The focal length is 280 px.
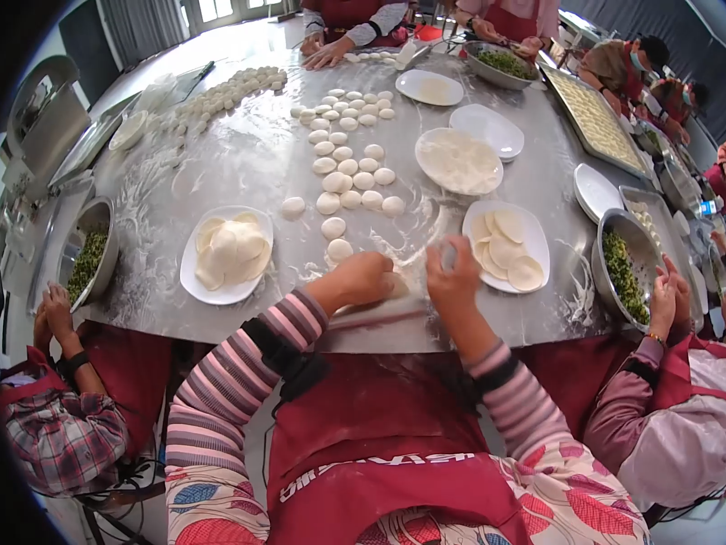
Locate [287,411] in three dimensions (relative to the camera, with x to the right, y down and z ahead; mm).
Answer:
(-128, 222, 399)

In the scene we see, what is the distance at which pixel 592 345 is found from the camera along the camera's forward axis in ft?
1.541

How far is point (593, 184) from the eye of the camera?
0.515m

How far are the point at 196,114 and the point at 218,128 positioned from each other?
16.5 centimetres

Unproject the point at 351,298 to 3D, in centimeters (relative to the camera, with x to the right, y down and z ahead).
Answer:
(-1.4, 3.0, 33.1)

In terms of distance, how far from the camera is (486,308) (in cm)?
42.9

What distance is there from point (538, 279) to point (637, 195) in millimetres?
620

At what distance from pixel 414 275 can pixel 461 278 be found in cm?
12.1

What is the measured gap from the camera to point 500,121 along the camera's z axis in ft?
1.849

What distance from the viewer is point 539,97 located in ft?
2.343

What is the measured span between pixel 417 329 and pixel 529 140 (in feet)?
2.003

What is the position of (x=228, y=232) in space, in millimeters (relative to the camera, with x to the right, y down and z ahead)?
(-230, -67, 432)

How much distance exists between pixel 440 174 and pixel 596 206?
0.427 meters

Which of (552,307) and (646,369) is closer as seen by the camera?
(646,369)

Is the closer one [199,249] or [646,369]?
[646,369]

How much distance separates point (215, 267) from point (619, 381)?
2.240 feet

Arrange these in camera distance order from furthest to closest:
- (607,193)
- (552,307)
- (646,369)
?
(607,193) > (552,307) > (646,369)

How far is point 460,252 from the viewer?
0.323 m

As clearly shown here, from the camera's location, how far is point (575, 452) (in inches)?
7.89

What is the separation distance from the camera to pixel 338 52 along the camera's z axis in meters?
0.706

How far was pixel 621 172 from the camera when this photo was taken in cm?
60.5

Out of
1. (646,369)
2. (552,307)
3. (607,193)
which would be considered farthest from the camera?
(607,193)
